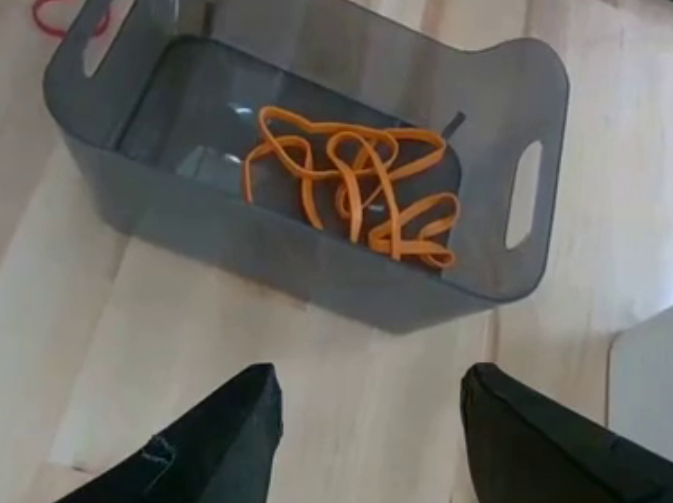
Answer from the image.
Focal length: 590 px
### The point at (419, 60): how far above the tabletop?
Roughly 40 millimetres.

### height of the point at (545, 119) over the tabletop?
Roughly 70 millimetres.

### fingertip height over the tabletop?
Roughly 159 millimetres.

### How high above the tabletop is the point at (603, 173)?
Roughly 0 millimetres.

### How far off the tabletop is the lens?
Roughly 261 millimetres.

